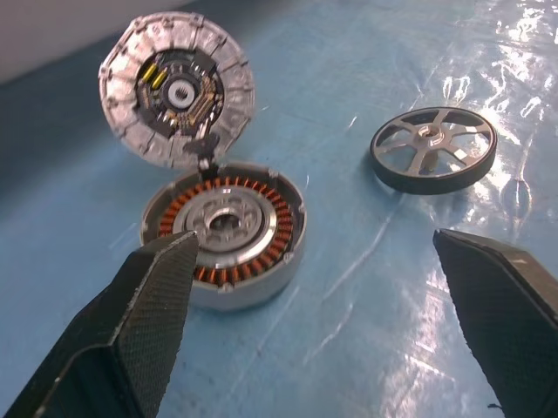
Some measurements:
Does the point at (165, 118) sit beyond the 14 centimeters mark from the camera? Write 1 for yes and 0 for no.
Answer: 1
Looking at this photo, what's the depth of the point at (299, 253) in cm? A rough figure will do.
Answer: 19 centimeters
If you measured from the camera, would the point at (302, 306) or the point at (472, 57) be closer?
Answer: the point at (302, 306)
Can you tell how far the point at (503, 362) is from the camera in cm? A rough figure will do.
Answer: 7 centimeters
